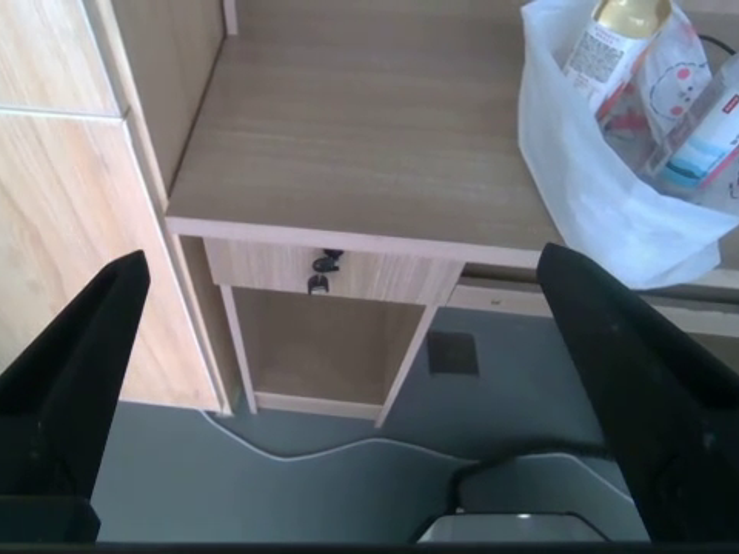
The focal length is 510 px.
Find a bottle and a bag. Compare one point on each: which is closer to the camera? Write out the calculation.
Bottle: at (590, 68), depth ≈ 52.3 cm
Bag: at (648, 233), depth ≈ 41.6 cm
Comparison: 41.6 < 52.3
Answer: bag
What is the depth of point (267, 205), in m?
0.52
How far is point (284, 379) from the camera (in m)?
1.04
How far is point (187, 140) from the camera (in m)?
0.57
